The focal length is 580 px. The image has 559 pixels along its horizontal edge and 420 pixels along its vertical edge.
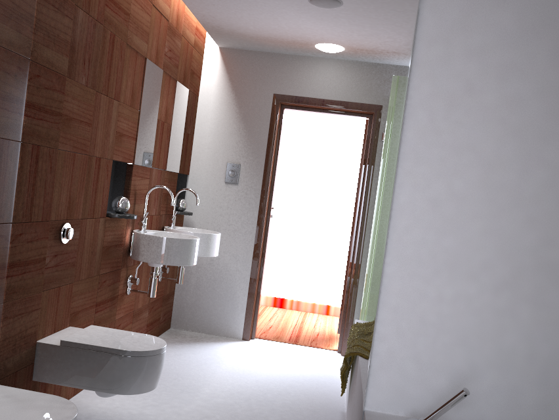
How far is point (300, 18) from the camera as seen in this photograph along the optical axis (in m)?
2.13

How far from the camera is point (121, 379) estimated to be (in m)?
2.22

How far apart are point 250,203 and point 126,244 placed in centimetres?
50

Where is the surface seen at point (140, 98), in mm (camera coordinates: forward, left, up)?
(2201, 525, 419)

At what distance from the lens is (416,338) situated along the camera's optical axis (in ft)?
6.94

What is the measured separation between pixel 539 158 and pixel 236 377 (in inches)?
53.2

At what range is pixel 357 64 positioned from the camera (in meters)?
2.11

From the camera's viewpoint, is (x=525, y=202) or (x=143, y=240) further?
(x=143, y=240)

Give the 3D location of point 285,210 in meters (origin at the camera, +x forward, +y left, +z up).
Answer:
(2.14, -0.02, 0.00)

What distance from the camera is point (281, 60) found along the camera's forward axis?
2.14 m

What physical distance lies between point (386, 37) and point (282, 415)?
1.43m

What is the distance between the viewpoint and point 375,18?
6.90 ft

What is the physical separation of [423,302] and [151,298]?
1.01 m

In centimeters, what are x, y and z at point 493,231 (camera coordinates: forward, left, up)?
(208, -76, -8)

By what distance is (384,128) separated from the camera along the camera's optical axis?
2103mm

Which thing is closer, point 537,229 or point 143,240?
point 537,229

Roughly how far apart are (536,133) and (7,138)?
1.92m

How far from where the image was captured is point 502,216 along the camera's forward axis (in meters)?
2.08

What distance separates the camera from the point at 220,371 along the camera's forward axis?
2.18 meters

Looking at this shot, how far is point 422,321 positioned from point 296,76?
3.29 feet
